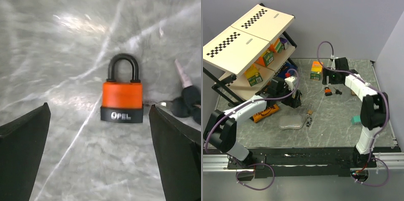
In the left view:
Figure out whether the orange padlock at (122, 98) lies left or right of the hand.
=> Right!
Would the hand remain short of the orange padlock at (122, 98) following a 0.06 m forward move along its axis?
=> No
